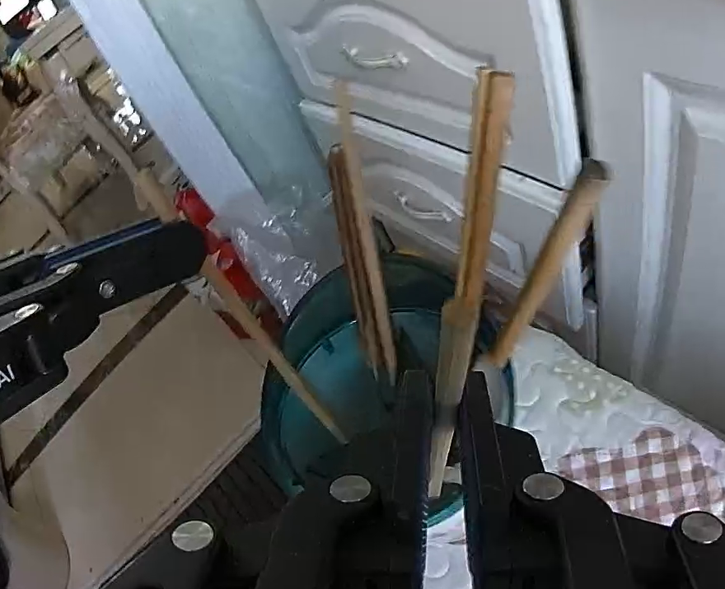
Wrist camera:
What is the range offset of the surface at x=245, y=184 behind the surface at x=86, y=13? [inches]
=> Approx. 10.5in
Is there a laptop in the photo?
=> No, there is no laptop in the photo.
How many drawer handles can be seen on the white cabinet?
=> Two drawer handles can be seen on the white cabinet.
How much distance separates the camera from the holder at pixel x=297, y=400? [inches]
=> Approx. 10.1in
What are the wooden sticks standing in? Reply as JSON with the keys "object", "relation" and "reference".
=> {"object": "wooden sticks", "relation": "in", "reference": "teal container"}
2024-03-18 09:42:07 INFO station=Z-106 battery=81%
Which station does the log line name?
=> The log line names station Z-106.
